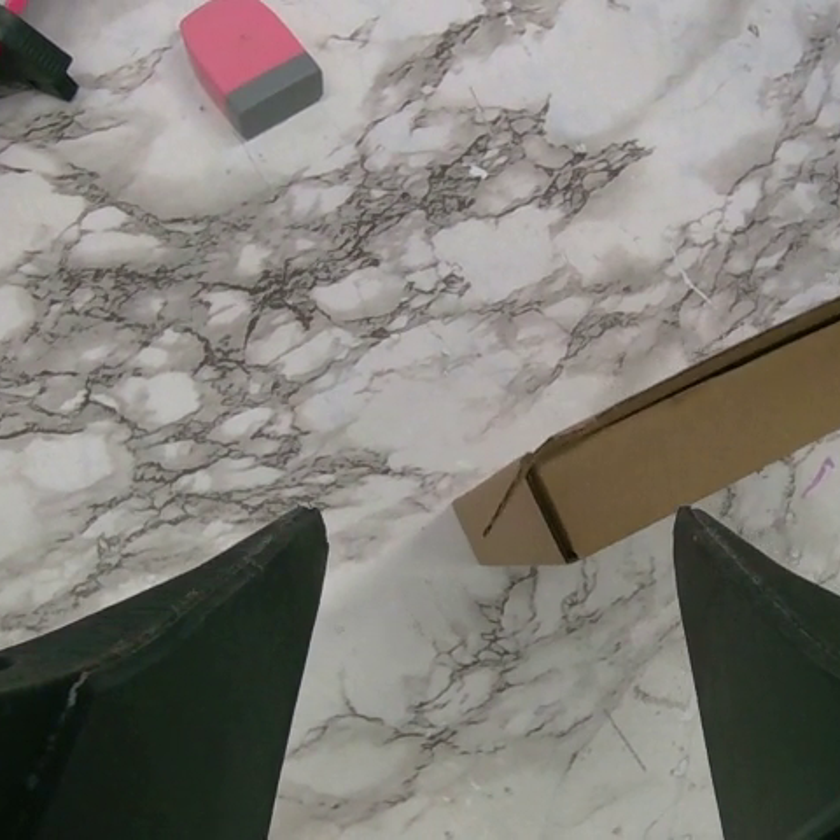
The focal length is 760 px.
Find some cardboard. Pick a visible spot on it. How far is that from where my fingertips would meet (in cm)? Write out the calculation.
Where the fingertips would meet: at (496, 525), depth ~ 14.9 cm
Cardboard: at (823, 368), depth ~ 22.8 cm
Ahead = object depth - fingertip depth = 22.8 - 14.9 = 7.9 cm
Right of the fingertips ~ 9.5 cm
Down from the fingertips ~ -3.7 cm
Total distance = sqrt(ahead**2 + right**2 + down**2) = sqrt(7.9**2 + 9.5**2 + (-3.7)**2) = 12.9 cm
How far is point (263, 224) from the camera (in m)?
0.33
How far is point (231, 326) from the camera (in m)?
0.32
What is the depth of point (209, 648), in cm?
9.5
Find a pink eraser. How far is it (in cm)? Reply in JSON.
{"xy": [256, 69], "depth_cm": 32.0}
